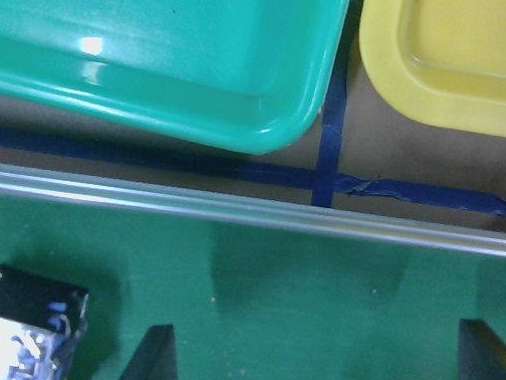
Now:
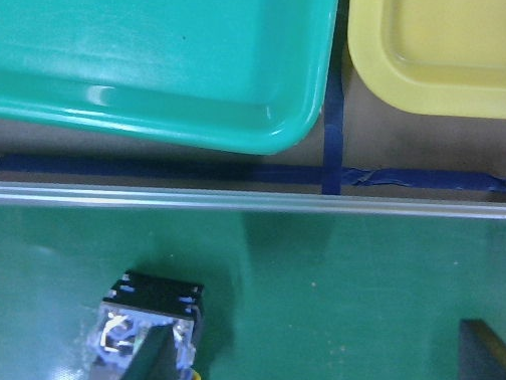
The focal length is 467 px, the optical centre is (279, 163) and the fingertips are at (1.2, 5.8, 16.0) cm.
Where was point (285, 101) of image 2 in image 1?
[281, 95]
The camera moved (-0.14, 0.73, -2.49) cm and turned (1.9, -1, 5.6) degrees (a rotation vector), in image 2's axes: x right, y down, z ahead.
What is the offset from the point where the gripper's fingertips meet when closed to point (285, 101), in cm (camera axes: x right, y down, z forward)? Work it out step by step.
Same point in image 1: (281, 95)
Lens distortion: small
Corrected for the turn = (281, 95) rotated by (-1.9, 1, -5.6) degrees = (283, 110)
Parallax in y = 110 - 101 = 9 px, too small to triangulate
Depth ~ 22.2 cm
Right of the camera = (x - centre x) * depth / focal length = (285 - 279) * 22.2 / 467 = 0.3 cm
Down from the camera = (y - centre y) * depth / focal length = (101 - 163) * 22.2 / 467 = -2.9 cm
Offset = (right, down, depth) - fingertips = (0.3, -2.9, 22.2) - (1.2, 5.8, 16.0) = (-0.9, -8.7, 6.2) cm
Between the fingers? no
